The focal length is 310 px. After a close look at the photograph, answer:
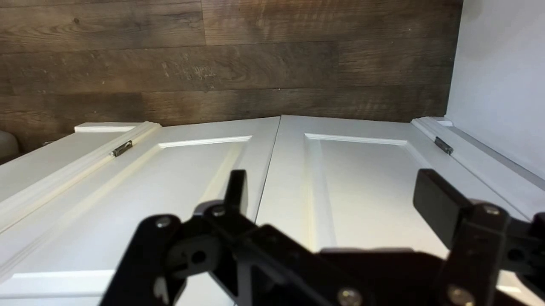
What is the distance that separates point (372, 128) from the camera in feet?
3.330

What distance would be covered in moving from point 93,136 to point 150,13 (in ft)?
1.509

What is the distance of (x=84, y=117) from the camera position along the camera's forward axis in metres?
1.207

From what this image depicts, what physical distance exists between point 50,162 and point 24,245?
1.334ft

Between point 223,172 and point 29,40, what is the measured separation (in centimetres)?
97.8

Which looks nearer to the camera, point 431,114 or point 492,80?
point 492,80

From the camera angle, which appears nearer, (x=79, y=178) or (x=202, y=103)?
(x=79, y=178)

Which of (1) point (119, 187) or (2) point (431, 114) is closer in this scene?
(1) point (119, 187)

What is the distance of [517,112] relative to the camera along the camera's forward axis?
2.419 feet

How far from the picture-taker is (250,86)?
3.684 ft

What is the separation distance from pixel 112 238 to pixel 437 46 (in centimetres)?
107.7

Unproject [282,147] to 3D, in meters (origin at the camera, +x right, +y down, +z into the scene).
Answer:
(0.023, -0.016, 0.834)

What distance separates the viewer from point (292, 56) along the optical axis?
3.532ft

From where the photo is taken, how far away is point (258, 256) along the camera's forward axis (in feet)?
0.284

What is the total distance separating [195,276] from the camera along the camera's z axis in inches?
15.46

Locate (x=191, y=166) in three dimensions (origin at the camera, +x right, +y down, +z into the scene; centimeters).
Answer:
(-20.3, 3.1, 76.4)

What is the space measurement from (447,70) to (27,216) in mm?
1219

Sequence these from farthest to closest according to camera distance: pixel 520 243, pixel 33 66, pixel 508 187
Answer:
pixel 33 66 > pixel 508 187 > pixel 520 243

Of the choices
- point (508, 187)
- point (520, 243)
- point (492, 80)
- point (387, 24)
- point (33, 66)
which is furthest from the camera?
point (33, 66)

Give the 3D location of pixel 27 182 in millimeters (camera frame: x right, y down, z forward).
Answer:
(-563, 67, 713)

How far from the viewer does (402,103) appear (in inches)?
43.50

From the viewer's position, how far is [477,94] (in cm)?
90.4

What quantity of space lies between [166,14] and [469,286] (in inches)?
46.46
